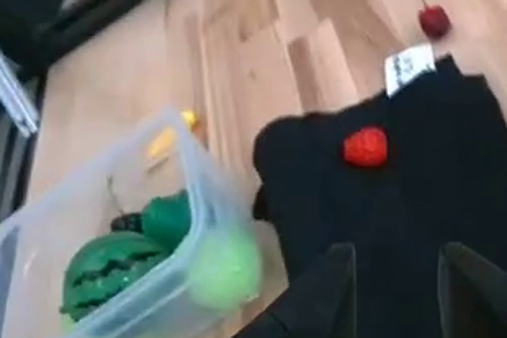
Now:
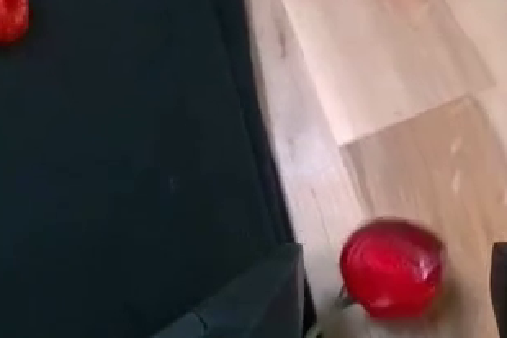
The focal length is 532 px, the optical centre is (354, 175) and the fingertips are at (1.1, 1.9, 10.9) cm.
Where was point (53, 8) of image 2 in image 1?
[399, 143]
